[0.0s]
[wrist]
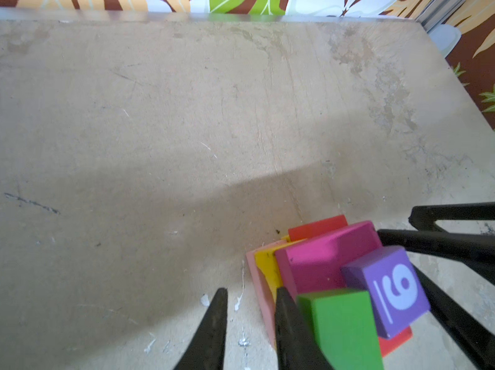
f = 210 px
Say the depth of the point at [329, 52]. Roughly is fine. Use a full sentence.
The camera sees the point at [329, 52] at a depth of 10 inches.
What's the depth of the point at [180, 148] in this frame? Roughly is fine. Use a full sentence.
The camera sees the point at [180, 148] at a depth of 7 inches.
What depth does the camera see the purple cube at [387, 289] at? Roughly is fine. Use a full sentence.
The purple cube at [387, 289] is at a depth of 4 inches.
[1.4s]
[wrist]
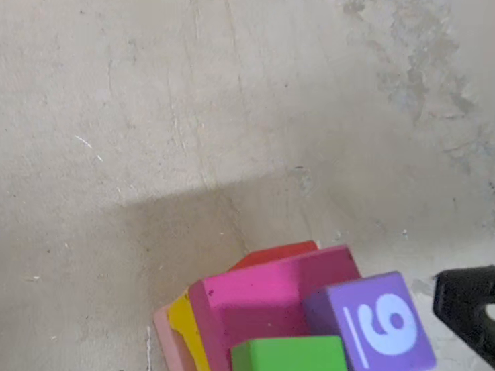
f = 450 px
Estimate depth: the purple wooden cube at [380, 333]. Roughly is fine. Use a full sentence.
The estimated depth of the purple wooden cube at [380, 333] from the camera is 6 inches.
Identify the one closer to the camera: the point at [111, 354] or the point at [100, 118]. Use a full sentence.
Out of the point at [111, 354] and the point at [100, 118], closest to the camera is the point at [111, 354].
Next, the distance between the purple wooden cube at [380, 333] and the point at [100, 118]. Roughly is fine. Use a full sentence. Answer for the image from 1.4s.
The segment joining the purple wooden cube at [380, 333] and the point at [100, 118] has a length of 6 inches.
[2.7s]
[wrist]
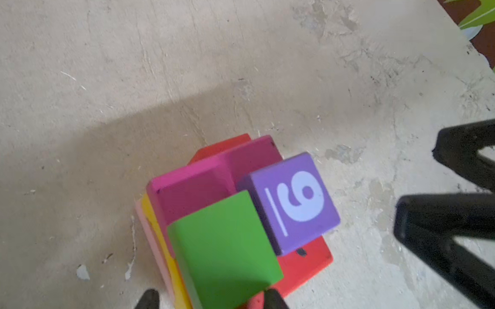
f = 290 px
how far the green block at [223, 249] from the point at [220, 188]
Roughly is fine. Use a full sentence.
The direct distance between the green block at [223, 249] and the point at [220, 188] works out to 1 inch.
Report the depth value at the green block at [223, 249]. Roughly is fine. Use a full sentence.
In this image, the depth of the green block at [223, 249] is roughly 4 inches.
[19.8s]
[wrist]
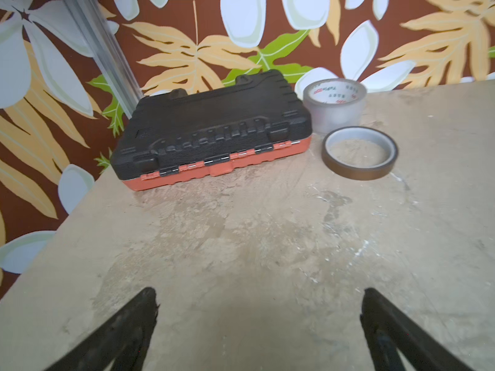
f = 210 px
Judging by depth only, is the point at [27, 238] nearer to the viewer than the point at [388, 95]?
yes
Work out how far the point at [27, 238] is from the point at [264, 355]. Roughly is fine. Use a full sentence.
From the point at [27, 238] to the point at [264, 355] it is 14 inches.
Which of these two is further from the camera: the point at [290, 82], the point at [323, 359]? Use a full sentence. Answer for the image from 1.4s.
Between the point at [290, 82] and the point at [323, 359], the more distant from the lens is the point at [290, 82].
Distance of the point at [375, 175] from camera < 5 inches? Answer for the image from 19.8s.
no
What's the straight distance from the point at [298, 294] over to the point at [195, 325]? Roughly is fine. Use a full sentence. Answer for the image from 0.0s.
The Euclidean distance from the point at [298, 294] to the point at [195, 325] measures 3 inches.
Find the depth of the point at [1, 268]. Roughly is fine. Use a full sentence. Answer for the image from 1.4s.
Seen from the camera, the point at [1, 268] lies at a depth of 7 inches.
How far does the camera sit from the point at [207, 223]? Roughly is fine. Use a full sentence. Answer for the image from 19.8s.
From where the picture was taken, the point at [207, 223] is about 10 inches away.
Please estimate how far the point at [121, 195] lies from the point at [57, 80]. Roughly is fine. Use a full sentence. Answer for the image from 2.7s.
The vector from the point at [121, 195] to the point at [57, 80] has a length of 3 inches.
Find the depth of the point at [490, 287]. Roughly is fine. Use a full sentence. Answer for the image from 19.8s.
The distance between the lens and the point at [490, 287] is 6 inches.
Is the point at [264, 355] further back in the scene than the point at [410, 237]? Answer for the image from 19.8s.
no
